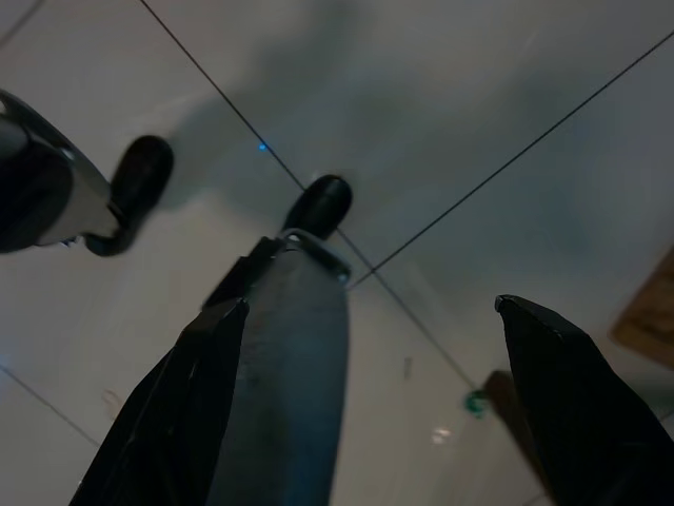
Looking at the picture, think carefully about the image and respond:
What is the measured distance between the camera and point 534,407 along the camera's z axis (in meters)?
0.094

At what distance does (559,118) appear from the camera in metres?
0.603

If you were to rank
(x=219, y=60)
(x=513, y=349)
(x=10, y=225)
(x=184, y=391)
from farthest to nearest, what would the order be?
(x=219, y=60) → (x=10, y=225) → (x=513, y=349) → (x=184, y=391)

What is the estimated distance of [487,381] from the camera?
2.341ft

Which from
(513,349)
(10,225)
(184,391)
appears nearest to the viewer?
(184,391)

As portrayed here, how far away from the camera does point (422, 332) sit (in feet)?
2.256

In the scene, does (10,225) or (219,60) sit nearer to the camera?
(10,225)

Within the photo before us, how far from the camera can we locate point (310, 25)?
1.824ft

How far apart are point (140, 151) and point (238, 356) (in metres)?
0.553

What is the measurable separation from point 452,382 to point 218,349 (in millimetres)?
697

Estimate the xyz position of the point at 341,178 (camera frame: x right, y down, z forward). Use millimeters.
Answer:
(6, -98, 607)

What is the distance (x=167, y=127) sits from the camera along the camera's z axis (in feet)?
1.946

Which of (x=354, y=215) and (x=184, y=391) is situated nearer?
(x=184, y=391)

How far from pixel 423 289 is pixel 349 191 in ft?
0.636

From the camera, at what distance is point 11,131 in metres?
0.292

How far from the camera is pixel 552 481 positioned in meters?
0.086

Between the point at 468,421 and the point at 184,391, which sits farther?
the point at 468,421

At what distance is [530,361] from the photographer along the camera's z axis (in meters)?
0.097

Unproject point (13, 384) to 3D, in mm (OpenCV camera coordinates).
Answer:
(-529, 223, 693)

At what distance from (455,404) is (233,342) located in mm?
712

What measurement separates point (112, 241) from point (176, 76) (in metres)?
0.249

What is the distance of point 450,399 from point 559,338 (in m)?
0.700

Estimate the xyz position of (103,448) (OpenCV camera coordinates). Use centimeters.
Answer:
(-3.7, 3.2, 6.8)
